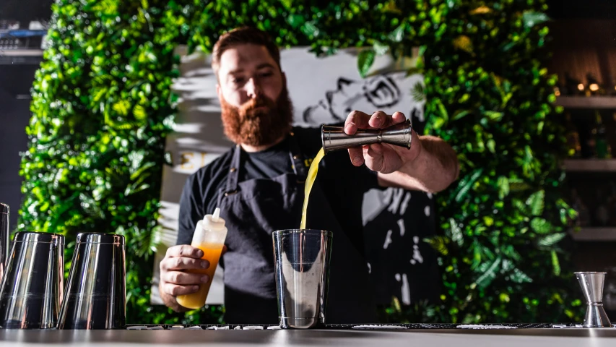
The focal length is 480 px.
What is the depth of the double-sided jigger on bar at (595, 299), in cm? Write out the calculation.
Edge pixels: (589, 271), (595, 327)
Actual size ≈ 10.8 cm
Size in pixels = √((595 - 589)² + (327 - 271)²) = 56 px
Depth = focal length × actual size / size in pixels = 480 × 10.8 / 56 = 92.6 cm
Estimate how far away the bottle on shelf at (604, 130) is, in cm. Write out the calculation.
Edge pixels: (605, 109), (605, 158)
Actual size ≈ 23.9 cm
Size in pixels = 158 - 109 = 49 px
Depth = focal length × actual size / size in pixels = 480 × 23.9 / 49 = 234.1 cm
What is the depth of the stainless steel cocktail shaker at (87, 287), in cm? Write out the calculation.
Edge pixels: (91, 232), (91, 329)
Actual size ≈ 15.6 cm
Size in pixels = 329 - 232 = 97 px
Depth = focal length × actual size / size in pixels = 480 × 15.6 / 97 = 77.2 cm
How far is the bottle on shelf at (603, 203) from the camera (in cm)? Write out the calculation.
Edge pixels: (605, 186), (602, 225)
Actual size ≈ 18.4 cm
Size in pixels = √((605 - 602)² + (225 - 186)²) = 39 px
Depth = focal length × actual size / size in pixels = 480 × 18.4 / 39 = 226.5 cm
